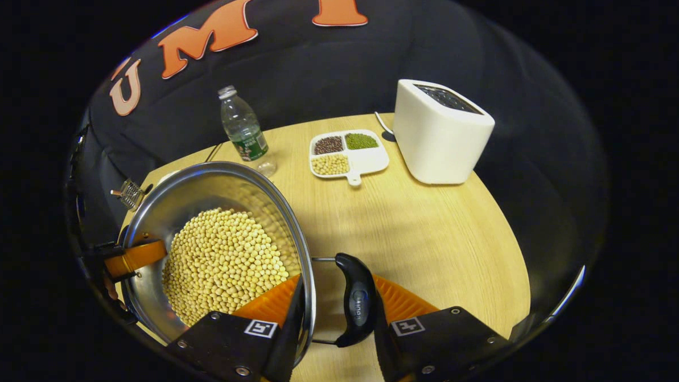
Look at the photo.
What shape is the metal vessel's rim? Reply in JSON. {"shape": "round"}
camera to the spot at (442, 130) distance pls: 21 cm
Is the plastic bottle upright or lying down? Standing upright
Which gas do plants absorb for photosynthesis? Carbon dioxide
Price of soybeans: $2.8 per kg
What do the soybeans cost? $2.8 per kg
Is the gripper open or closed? The gripper looks closed around a black handle.
